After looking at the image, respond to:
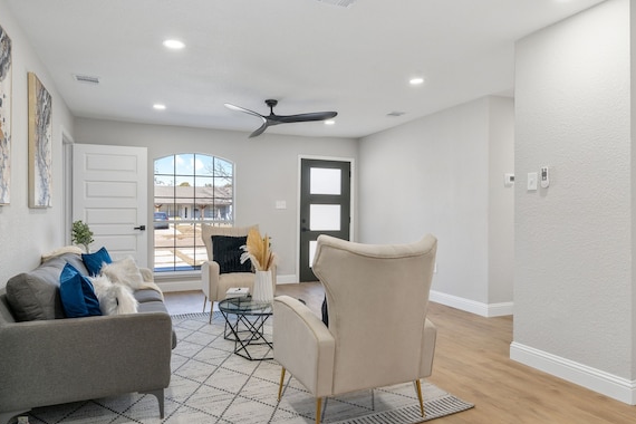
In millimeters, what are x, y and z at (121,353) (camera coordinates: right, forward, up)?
(-1041, 2208, -745)

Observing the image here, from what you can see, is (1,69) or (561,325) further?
(561,325)

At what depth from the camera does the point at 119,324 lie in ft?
7.25

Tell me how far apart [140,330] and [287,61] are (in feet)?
8.30

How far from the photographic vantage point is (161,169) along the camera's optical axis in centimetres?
624

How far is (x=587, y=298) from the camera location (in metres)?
2.78

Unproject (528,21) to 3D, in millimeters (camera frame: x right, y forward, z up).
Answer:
(1470, 2954, 1331)

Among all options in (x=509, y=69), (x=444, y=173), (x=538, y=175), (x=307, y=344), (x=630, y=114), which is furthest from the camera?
(x=444, y=173)

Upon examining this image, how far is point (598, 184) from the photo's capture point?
2.72 meters

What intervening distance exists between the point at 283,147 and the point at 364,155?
1.40m

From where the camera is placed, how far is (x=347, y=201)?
7.39m

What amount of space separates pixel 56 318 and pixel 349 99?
371 cm

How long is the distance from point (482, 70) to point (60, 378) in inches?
157

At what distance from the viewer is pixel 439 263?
5511 mm

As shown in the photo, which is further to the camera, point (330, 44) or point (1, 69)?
point (330, 44)

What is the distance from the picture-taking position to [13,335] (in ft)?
6.59

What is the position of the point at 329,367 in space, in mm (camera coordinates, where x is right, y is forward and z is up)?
(57, 2082, -770)

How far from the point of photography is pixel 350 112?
547cm

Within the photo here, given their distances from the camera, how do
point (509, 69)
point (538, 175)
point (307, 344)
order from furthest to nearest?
point (509, 69) > point (538, 175) > point (307, 344)

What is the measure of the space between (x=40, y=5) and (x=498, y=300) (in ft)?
16.3

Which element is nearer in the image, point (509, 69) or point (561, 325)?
point (561, 325)

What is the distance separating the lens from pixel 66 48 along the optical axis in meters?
3.37

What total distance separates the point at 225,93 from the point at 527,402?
154 inches
